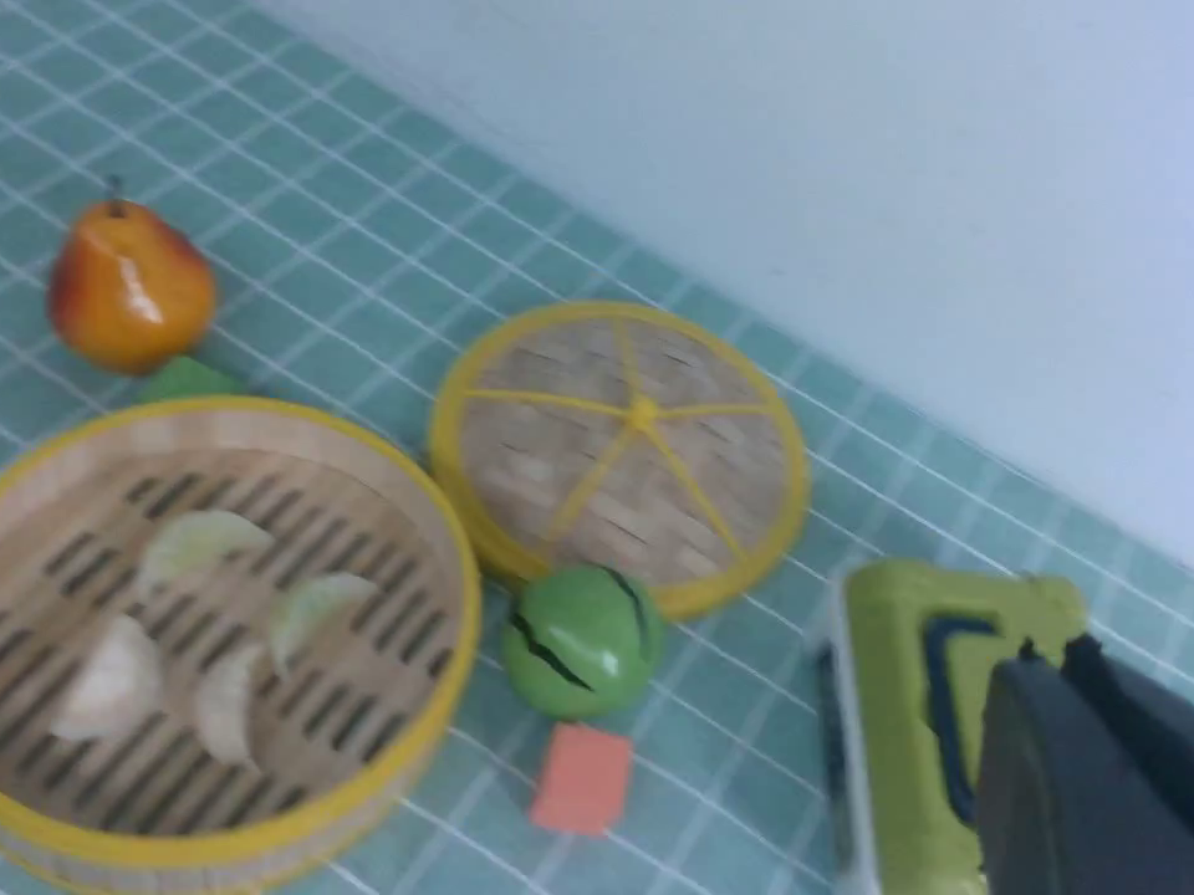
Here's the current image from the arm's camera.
Moving sideways at a steady speed, the small green block located at x=187, y=380 would exit the picture slowest by heading which way, left or right?
Right
So that the arms' paths don't cross, which object should the left-hand arm in the image handle, the small green block located at x=187, y=380 or the orange block located at x=580, y=797?
The small green block
If you scatter-plot the objects' pixel coordinates on matplotlib's default y-up axes without inverting them, which of the orange block located at x=580, y=797 or the small green block located at x=187, y=380 is plotted lower?
The small green block
